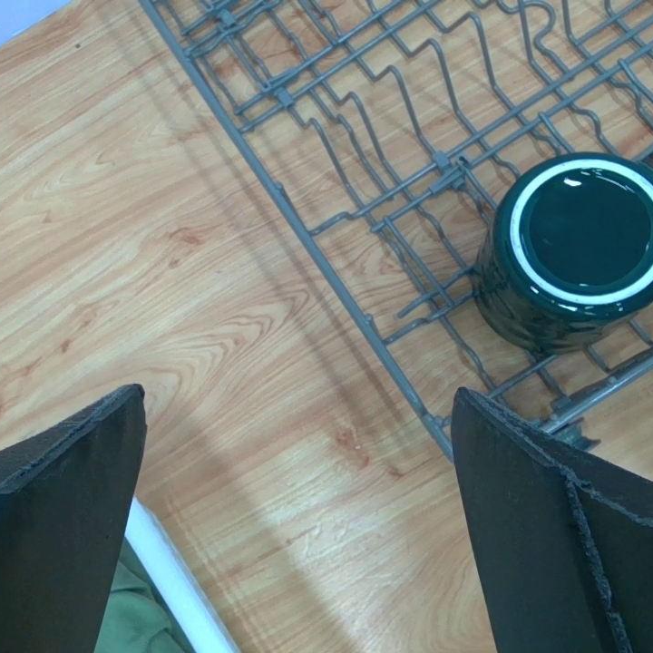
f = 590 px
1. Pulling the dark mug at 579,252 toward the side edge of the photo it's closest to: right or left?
right
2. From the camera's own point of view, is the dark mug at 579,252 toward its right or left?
right
